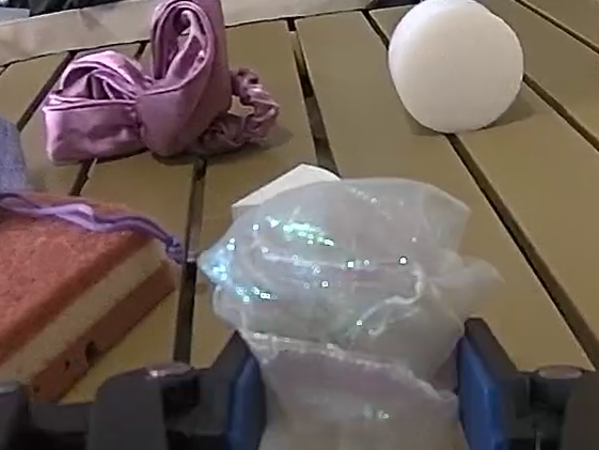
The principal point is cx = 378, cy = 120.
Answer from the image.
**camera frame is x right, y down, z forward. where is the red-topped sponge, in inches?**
(-3.9, 1.7, 8.3)

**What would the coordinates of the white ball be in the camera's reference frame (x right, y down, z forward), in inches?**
(1.6, -1.6, 14.3)

